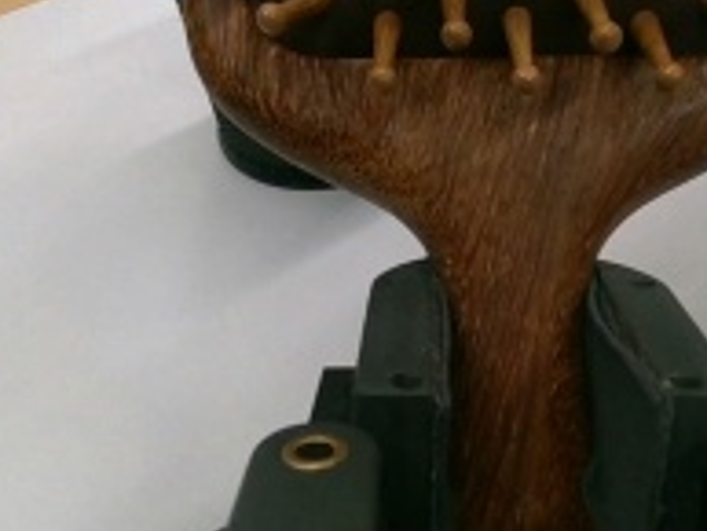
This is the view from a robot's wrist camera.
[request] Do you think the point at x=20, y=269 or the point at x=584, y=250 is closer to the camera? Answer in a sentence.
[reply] The point at x=584, y=250 is closer.
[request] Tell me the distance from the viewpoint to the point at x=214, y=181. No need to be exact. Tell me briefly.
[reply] Depth: 29 cm.
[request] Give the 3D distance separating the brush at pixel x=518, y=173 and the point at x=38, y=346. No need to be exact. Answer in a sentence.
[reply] My estimate is 20 cm.
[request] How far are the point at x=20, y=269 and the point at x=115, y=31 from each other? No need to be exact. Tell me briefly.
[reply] 15 cm
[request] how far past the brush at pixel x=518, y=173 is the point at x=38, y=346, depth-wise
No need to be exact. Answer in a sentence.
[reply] The gap is 16 cm.
